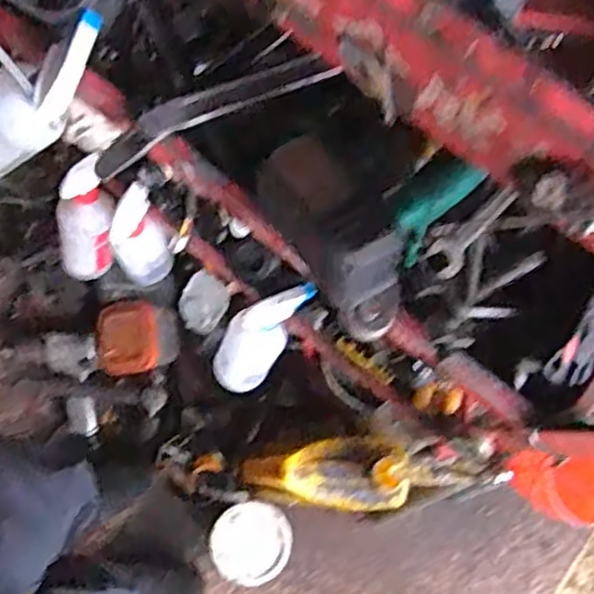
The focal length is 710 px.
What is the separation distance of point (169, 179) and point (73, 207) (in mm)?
149

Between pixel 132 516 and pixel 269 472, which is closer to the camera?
pixel 269 472

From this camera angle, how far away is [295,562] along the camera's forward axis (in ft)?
4.049

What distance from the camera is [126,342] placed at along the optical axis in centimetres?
116.9

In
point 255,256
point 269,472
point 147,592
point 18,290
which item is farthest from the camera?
point 18,290

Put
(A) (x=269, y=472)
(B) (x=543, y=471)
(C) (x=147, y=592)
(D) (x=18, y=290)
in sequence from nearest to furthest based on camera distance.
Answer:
(B) (x=543, y=471) → (A) (x=269, y=472) → (C) (x=147, y=592) → (D) (x=18, y=290)

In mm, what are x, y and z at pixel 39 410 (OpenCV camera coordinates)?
(-444, 197, 1222)

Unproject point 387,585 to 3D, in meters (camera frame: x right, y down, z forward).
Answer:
(0.154, 0.490, 1.241)

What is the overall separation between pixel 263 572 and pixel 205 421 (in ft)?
0.848

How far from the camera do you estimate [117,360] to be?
1186 millimetres

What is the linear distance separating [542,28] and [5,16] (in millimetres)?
464

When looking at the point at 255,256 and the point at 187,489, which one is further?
the point at 187,489

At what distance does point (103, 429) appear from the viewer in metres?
1.229

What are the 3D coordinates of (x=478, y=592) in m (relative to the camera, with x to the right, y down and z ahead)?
(0.309, 0.503, 1.251)

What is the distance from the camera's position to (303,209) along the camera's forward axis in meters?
0.474

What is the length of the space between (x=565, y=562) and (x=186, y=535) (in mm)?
648

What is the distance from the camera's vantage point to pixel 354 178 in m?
0.477

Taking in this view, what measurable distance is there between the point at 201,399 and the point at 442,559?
1.622 ft

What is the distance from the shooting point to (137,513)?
1.224 meters

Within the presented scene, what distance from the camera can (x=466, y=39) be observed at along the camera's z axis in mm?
213

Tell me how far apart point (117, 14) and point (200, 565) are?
940mm

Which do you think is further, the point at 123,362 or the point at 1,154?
the point at 123,362

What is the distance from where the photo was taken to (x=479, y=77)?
0.213 meters
